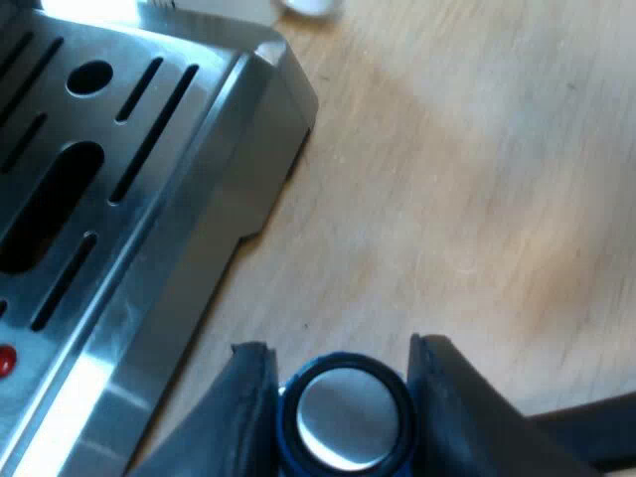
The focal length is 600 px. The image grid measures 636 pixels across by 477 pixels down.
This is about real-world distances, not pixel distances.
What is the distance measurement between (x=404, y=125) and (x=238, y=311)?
0.117 m

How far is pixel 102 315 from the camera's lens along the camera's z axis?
0.628ft

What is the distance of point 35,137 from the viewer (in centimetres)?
22.7

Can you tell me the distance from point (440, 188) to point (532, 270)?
5.3 cm

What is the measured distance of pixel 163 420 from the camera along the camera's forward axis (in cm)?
22.9

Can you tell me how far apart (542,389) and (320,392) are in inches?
5.55

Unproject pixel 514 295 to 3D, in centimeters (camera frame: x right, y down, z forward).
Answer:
(7.4, 1.7, 23.9)

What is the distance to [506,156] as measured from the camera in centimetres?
27.0

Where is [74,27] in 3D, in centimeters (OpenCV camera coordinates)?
(-10.6, -9.5, 25.5)

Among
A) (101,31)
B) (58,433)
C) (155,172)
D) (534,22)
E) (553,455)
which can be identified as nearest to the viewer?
(553,455)

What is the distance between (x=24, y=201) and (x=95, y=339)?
0.205ft

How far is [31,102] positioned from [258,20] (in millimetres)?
129

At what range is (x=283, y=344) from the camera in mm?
239

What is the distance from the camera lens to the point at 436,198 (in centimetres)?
26.3

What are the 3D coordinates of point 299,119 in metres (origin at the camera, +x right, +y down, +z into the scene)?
(-0.011, -0.057, 0.259)

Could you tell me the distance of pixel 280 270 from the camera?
254mm

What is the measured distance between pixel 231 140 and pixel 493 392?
157mm

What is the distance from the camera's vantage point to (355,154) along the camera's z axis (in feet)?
0.916

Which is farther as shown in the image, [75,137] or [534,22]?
[534,22]

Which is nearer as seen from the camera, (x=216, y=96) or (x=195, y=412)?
(x=195, y=412)

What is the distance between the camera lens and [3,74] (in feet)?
0.815

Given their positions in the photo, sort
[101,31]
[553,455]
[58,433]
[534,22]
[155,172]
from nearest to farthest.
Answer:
[553,455]
[58,433]
[155,172]
[101,31]
[534,22]
